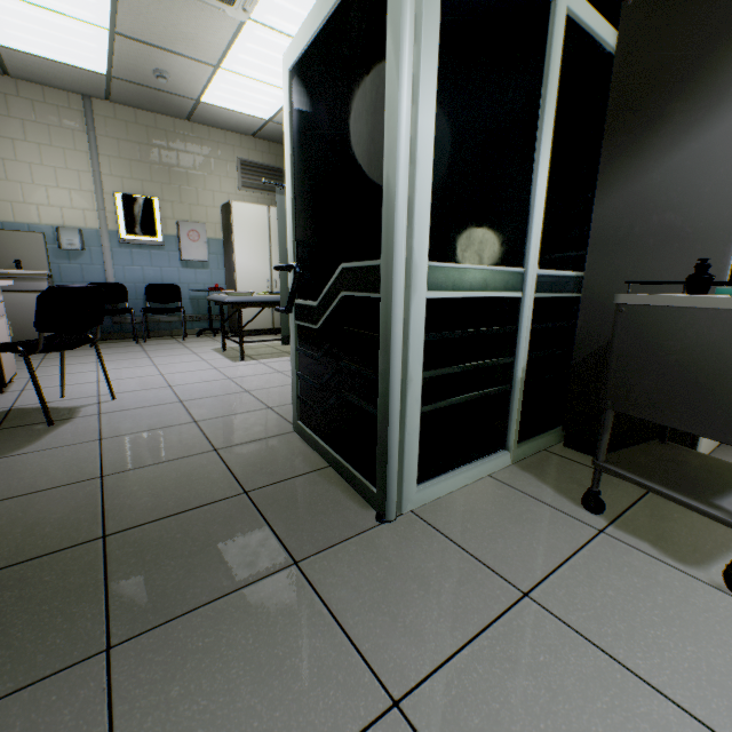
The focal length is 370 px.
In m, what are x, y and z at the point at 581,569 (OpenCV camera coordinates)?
(0.70, 0.65, 1.18)

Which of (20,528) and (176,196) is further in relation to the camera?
(176,196)

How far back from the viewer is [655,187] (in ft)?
5.27

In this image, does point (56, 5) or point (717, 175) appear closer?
point (717, 175)

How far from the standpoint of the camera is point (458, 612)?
102cm

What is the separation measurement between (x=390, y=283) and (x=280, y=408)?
5.56 feet

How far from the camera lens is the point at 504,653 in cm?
90

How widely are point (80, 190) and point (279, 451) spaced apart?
216 inches

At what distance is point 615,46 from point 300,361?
6.95 ft

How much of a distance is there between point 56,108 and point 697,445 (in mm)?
7348

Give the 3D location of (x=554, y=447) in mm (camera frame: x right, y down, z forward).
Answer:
(1064, 463, 2070)

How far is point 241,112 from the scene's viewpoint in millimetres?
5340

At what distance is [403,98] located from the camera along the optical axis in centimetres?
108

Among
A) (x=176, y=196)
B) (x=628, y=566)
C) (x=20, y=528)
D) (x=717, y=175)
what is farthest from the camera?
(x=176, y=196)

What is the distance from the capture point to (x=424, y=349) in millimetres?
1395

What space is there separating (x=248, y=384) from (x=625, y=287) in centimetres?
278

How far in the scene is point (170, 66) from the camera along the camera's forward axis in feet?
13.8

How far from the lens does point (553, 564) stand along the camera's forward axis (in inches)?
47.2

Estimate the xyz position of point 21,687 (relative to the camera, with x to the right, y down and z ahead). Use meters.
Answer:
(-0.76, 0.71, 0.81)

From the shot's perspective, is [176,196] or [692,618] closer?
[692,618]

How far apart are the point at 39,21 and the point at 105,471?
181 inches

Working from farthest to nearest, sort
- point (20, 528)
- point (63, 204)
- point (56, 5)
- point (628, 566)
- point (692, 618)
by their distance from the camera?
point (63, 204), point (56, 5), point (20, 528), point (628, 566), point (692, 618)

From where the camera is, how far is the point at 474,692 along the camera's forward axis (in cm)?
82
